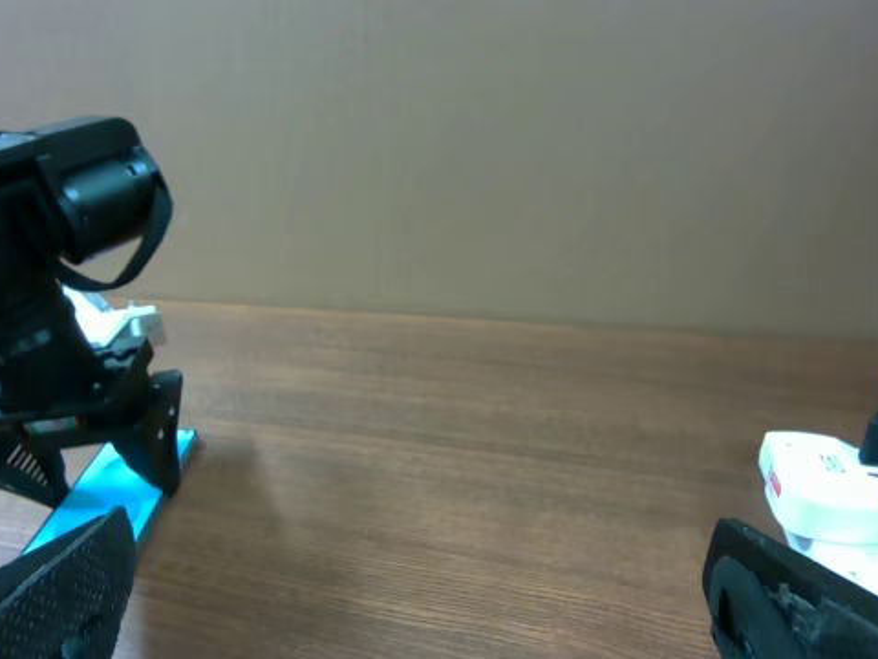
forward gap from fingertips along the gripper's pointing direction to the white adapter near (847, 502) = 0.159 metres
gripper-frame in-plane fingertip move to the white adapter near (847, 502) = 0.210 metres right, 0.128 metres down
